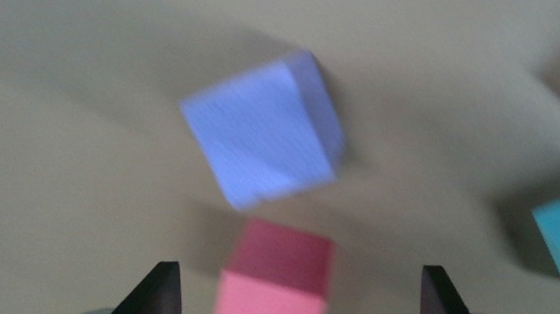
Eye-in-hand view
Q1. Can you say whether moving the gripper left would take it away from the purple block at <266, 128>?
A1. No

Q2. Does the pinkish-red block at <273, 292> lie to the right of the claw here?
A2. No

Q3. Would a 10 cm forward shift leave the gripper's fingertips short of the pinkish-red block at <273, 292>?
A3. No

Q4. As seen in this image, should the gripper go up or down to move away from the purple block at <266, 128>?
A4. Down

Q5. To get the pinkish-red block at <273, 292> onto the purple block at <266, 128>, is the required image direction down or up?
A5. Up

